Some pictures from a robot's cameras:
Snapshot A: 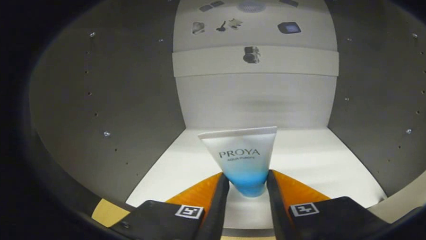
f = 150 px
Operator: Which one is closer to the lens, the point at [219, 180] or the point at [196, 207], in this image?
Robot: the point at [196, 207]
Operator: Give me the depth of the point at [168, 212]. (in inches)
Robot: 2.9 inches
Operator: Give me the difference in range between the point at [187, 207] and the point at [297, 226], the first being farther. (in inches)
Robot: 1.2 inches
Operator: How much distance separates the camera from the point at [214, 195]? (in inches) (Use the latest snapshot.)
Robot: 4.0 inches
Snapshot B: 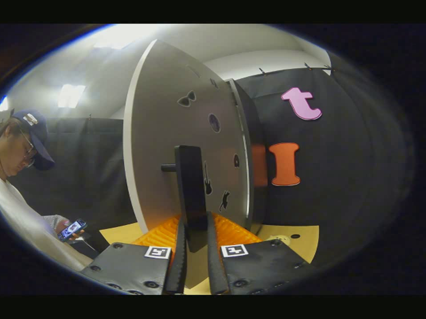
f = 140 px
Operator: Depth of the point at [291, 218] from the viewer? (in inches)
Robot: 25.2 inches
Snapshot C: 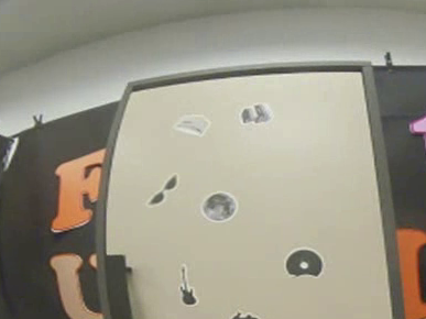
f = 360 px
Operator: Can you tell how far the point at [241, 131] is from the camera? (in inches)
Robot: 20.7 inches
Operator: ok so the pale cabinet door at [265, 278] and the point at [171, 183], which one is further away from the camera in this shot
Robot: the point at [171, 183]
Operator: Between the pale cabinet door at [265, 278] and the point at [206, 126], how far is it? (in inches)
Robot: 9.6 inches
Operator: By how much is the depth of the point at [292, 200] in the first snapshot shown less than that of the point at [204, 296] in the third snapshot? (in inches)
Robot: 14.3 inches
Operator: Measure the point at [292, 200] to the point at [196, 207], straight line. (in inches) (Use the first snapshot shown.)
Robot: 2.5 inches
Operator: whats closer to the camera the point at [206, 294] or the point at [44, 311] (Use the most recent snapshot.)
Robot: the point at [206, 294]
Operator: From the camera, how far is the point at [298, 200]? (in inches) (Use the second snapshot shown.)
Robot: 24.4 inches
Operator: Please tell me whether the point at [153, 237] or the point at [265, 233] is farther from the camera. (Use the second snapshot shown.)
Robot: the point at [265, 233]
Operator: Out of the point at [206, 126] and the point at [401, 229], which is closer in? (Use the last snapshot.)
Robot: the point at [206, 126]
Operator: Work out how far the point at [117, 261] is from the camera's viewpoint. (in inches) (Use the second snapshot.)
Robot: 1.9 inches
